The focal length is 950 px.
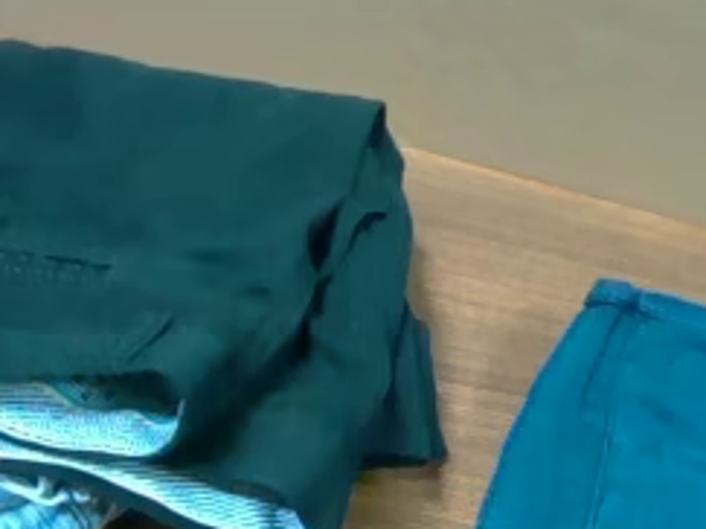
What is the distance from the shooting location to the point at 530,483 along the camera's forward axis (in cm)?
34.5

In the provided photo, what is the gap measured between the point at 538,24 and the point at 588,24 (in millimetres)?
30

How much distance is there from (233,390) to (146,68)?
0.233m

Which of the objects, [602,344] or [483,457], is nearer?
[483,457]

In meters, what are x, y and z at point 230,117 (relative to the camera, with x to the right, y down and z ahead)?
(-0.051, -0.065, 0.449)

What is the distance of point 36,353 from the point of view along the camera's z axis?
27.7cm

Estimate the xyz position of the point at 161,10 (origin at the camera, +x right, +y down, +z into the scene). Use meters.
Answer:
(-0.111, -0.154, 0.624)

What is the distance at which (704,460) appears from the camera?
1.219ft

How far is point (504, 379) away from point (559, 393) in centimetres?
3.1

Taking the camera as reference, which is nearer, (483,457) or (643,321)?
(483,457)

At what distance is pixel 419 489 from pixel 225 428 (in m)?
0.101

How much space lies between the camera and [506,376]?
420mm

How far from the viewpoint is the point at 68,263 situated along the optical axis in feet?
1.084

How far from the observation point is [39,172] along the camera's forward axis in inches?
15.18

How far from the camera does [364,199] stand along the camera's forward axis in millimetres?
416

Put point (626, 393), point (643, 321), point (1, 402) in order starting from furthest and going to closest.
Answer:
point (643, 321), point (626, 393), point (1, 402)

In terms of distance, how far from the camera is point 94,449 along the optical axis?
0.260 m

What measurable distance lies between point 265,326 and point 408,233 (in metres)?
0.110

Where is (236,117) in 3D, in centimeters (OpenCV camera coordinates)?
(-4.9, -6.5, 45.0)

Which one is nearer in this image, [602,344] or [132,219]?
[132,219]

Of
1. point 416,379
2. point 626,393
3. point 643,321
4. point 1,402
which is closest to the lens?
point 1,402

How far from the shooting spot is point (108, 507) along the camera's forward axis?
0.981 ft

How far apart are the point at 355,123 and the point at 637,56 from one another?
210mm
